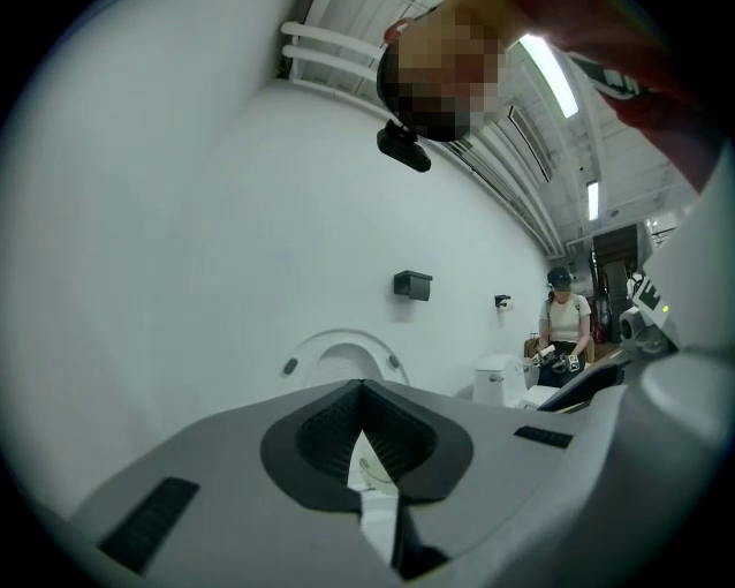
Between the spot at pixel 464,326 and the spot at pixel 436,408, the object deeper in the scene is the spot at pixel 464,326.
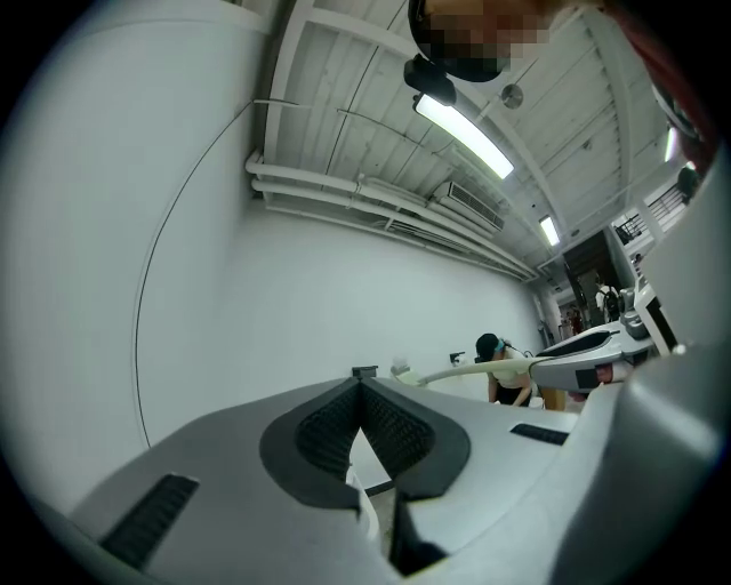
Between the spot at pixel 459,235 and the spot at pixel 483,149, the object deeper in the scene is the spot at pixel 459,235.
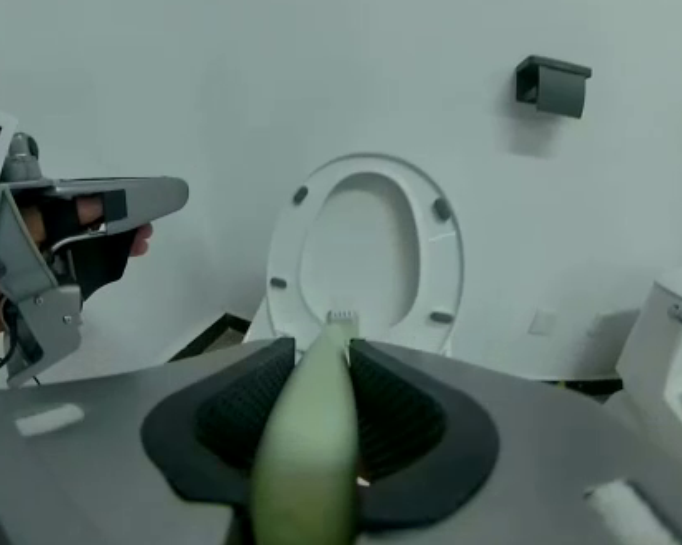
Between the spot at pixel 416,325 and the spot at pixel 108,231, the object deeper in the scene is the spot at pixel 416,325.
